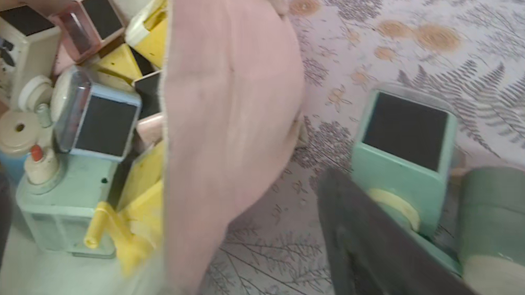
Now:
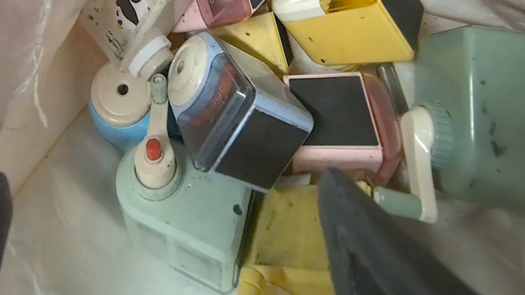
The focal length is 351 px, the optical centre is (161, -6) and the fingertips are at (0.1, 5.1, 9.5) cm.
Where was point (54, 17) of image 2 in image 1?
out of view
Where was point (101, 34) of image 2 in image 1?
out of view
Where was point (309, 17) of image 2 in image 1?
[143, 37]
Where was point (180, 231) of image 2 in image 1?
[62, 206]
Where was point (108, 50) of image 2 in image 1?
[1, 96]
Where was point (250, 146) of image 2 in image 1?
[96, 123]
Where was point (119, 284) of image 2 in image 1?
[29, 283]
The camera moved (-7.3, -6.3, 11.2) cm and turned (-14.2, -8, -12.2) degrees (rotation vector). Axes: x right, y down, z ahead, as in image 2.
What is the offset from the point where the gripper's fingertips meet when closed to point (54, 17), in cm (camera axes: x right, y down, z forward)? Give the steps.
Match in image 1: out of view, so can't triangulate
Estimated depth ≈ 15.1 cm
Right of the camera = (x - centre x) · depth / focal length = (54 - 161) · 15.1 / 351 = -4.6 cm
Down from the camera = (y - centre y) · depth / focal length = (17 - (-6)) · 15.1 / 351 = 1.0 cm
Offset = (right, down, depth) - fingertips = (-4.6, 1.0, 15.1) - (0.1, 5.1, 9.5) = (-4.7, -4.1, 5.6) cm
Would the fingertips close on that exact spot? no
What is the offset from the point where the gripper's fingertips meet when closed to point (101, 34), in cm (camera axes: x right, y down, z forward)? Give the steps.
Match in image 1: out of view, so can't triangulate
Estimated depth ≈ 24.7 cm
Right of the camera ≈ -4.3 cm
Down from the camera ≈ 2.6 cm
Offset = (right, down, depth) - fingertips = (-4.3, 2.6, 24.7) - (0.1, 5.1, 9.5) = (-4.4, -2.5, 15.2) cm
Would the fingertips close on that exact spot? no
